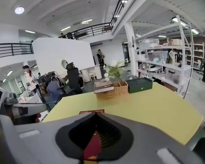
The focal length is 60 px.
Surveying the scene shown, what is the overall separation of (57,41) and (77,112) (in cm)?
417.1

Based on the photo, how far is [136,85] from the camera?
54.1cm

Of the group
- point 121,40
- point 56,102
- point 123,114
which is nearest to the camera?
point 123,114

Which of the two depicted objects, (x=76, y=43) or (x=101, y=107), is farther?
(x=76, y=43)

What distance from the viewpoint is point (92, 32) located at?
167.72 inches

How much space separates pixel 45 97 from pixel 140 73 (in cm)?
483.8

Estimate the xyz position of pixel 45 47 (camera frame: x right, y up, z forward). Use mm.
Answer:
(-3413, 2149, 2716)

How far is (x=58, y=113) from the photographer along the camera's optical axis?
465 mm

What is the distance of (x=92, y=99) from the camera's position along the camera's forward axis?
0.603 meters

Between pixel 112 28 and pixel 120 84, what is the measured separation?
5.568 m

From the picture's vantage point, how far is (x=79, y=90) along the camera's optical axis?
1404 millimetres

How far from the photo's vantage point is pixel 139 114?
35.4cm

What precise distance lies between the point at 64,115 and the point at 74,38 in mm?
5837

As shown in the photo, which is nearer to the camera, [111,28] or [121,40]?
[111,28]

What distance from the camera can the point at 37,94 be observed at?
2.435 ft

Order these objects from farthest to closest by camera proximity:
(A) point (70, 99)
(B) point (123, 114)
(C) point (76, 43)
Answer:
1. (C) point (76, 43)
2. (A) point (70, 99)
3. (B) point (123, 114)

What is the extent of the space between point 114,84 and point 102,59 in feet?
16.875

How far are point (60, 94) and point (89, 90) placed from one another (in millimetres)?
1120

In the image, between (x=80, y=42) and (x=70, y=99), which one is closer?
(x=70, y=99)

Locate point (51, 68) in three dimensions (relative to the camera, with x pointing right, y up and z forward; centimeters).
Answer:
(-316.0, 83.1, 318.0)

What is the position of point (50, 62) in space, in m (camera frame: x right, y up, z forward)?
(-3.159, 1.210, 3.060)

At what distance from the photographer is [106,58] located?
5576 mm

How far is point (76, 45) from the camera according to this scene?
3008 millimetres
